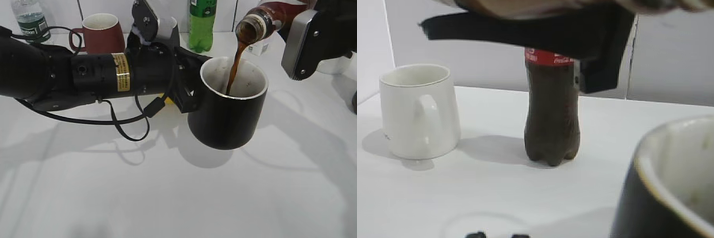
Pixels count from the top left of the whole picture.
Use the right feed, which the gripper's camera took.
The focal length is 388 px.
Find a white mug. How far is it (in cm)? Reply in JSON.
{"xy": [418, 111], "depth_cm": 41.2}
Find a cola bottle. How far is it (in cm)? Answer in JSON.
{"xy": [552, 108], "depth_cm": 39.4}
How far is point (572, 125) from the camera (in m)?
0.410
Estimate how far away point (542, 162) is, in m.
0.434
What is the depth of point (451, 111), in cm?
44.7
